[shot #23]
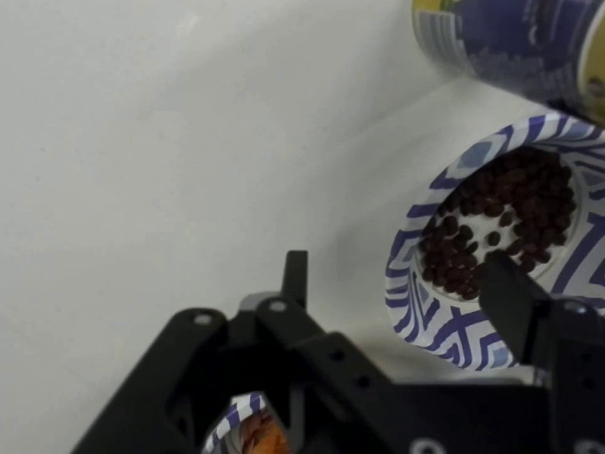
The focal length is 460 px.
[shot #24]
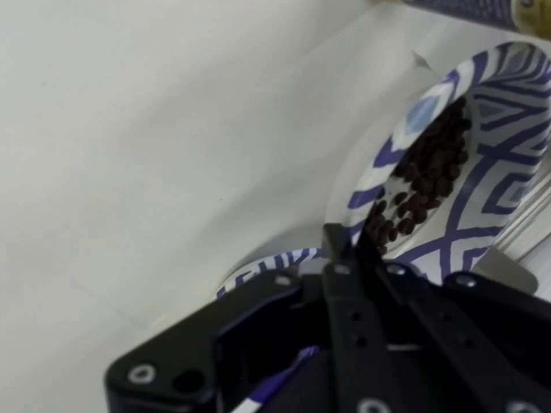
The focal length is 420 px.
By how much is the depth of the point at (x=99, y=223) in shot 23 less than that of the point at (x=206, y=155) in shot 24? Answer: 1.3 inches
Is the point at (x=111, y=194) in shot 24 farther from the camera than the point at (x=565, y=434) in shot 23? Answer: yes
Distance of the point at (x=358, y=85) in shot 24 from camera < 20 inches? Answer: yes
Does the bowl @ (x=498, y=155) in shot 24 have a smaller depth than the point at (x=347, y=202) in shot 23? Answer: yes
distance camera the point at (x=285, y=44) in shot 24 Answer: 9.2 inches
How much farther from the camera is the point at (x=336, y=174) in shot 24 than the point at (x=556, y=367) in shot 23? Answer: 8.3 inches
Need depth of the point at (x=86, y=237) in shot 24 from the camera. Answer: 9.4 inches
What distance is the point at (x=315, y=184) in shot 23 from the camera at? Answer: 8.9 inches
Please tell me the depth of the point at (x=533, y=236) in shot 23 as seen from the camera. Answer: 9.8 inches
